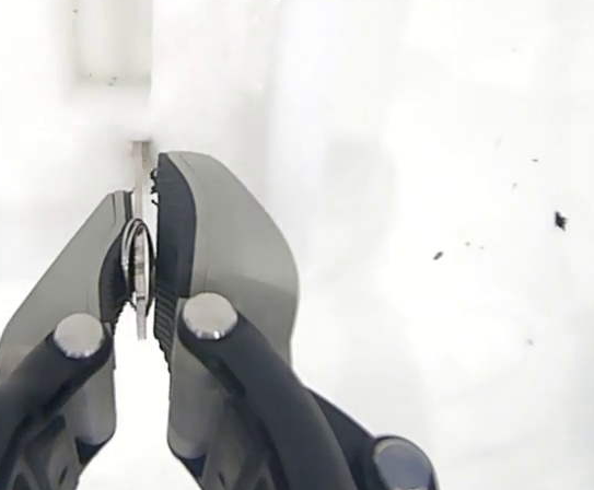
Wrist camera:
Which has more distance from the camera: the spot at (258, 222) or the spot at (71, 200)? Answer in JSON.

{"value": "spot at (71, 200)"}

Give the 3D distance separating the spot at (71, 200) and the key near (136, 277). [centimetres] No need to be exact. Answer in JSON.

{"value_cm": 6}

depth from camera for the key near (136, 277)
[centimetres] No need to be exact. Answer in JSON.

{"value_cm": 11}

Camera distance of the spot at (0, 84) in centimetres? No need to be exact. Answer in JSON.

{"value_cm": 13}

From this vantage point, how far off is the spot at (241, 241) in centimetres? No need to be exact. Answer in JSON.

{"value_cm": 10}

